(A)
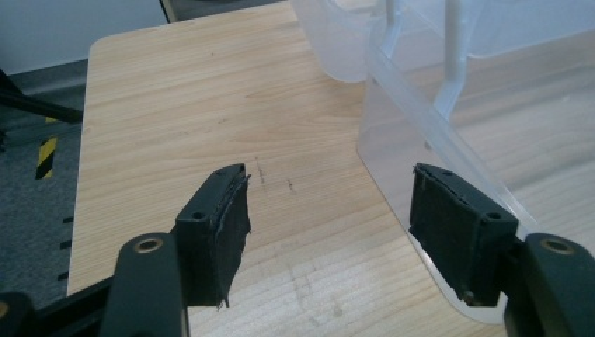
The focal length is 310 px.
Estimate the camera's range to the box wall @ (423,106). 15.7 centimeters
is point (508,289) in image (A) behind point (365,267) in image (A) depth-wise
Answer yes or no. No
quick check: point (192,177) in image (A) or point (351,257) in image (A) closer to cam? Point (351,257) in image (A)
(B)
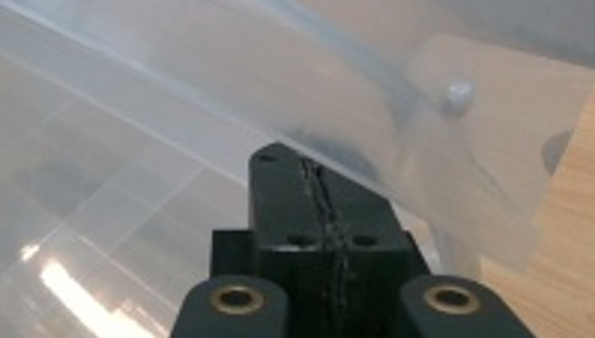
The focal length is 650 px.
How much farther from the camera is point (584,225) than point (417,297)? 27.9 centimeters
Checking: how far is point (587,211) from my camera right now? 36.3 centimeters
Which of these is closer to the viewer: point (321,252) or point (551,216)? Point (321,252)
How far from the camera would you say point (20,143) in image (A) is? 108.5 centimeters
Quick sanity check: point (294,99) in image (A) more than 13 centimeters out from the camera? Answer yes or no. Yes
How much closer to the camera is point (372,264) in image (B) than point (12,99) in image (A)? 90.7 centimeters
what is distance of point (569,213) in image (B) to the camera 36.1 centimeters
